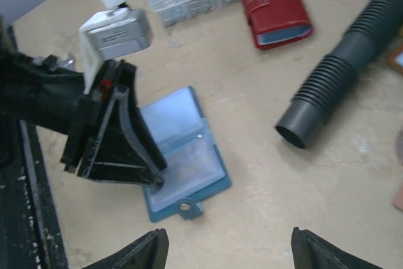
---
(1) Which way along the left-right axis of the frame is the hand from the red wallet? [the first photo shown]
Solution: left
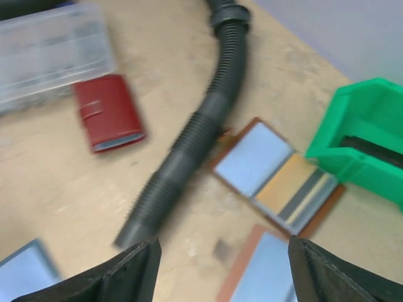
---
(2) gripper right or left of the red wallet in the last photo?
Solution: right
